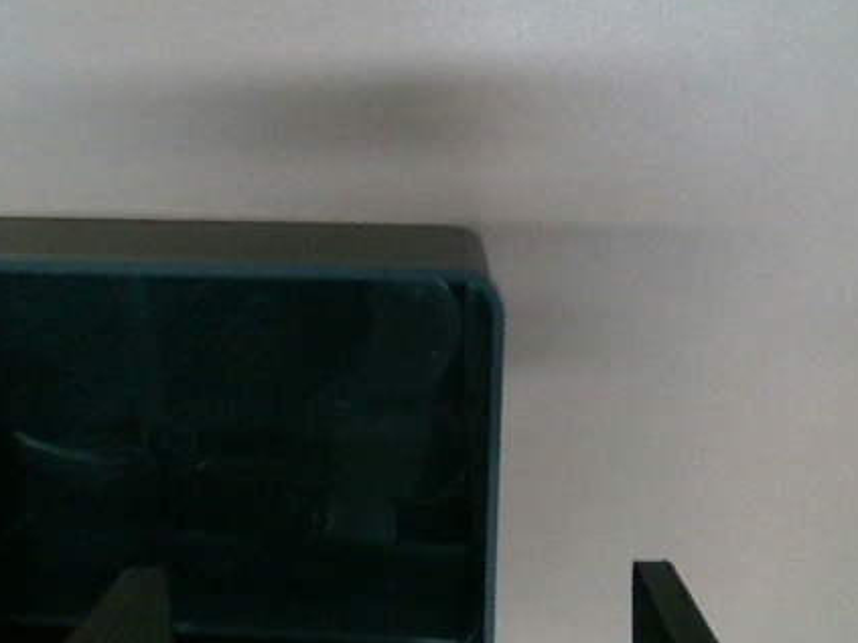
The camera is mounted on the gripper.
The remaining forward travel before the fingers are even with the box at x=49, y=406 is 21.6 cm.
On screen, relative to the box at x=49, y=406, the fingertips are lower.
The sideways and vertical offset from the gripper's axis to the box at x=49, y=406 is 18.3 cm to the left and 2.2 cm down.
